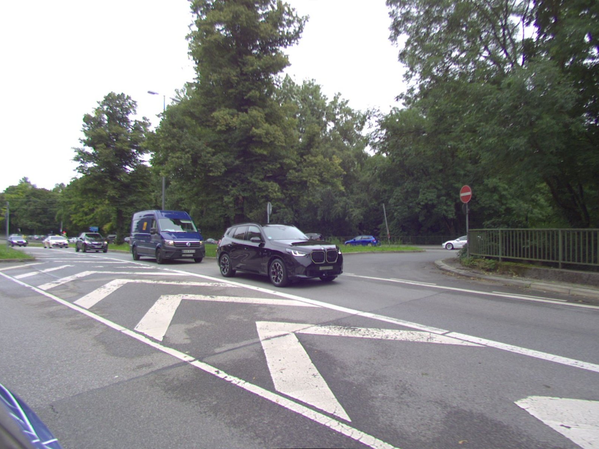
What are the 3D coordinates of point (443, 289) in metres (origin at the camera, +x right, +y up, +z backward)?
(3.52, -1.55, -9.00)

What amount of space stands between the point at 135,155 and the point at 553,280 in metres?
40.8

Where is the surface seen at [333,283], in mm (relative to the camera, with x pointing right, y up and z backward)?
(942, -1574, -10231)

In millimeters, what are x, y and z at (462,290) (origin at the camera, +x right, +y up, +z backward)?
(4002, -1569, -9014)

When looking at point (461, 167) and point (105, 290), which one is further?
point (461, 167)

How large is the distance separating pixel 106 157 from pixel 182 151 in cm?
1934

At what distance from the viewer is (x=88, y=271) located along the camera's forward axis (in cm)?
1524

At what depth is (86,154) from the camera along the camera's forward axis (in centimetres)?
3980

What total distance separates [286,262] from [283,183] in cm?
1435

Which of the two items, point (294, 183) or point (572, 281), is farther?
point (294, 183)

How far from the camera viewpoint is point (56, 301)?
27.9 ft

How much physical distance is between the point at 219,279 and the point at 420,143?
969 centimetres

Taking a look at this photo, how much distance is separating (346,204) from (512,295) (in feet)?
139

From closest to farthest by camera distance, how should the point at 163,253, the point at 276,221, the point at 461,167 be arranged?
the point at 163,253 → the point at 461,167 → the point at 276,221

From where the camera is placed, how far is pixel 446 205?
41.6 m

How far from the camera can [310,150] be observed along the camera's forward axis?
77.2 feet

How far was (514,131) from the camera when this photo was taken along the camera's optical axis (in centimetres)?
991

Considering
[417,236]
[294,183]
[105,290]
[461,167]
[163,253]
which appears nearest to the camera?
[105,290]

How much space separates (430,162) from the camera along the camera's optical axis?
40371 millimetres

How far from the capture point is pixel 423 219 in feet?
141

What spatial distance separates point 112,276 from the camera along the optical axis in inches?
521

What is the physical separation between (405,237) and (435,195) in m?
9.81

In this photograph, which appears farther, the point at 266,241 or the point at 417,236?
the point at 417,236
